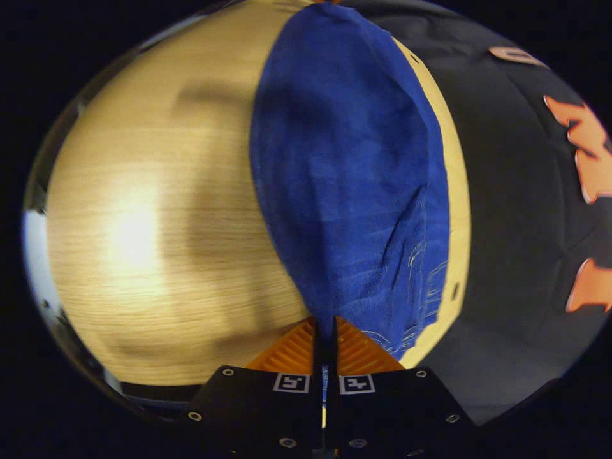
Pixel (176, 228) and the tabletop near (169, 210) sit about 0.010 meters from each other.
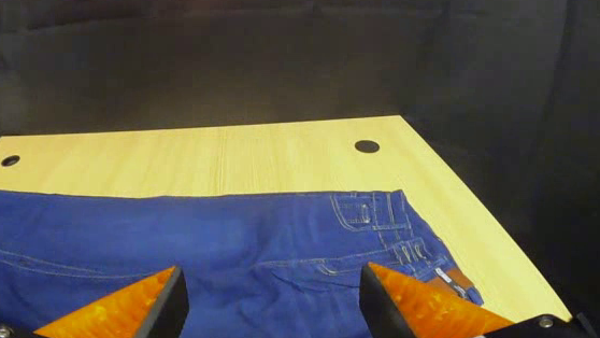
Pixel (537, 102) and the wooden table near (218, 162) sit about 0.700 meters from each other.
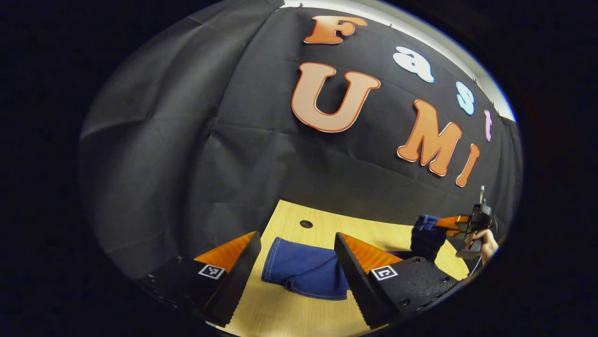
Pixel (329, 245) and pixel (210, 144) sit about 0.633 meters from each other.
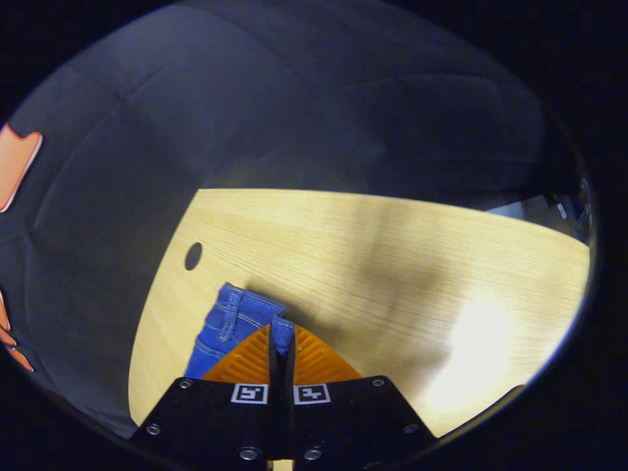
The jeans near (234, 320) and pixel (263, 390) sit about 0.108 meters from each other.
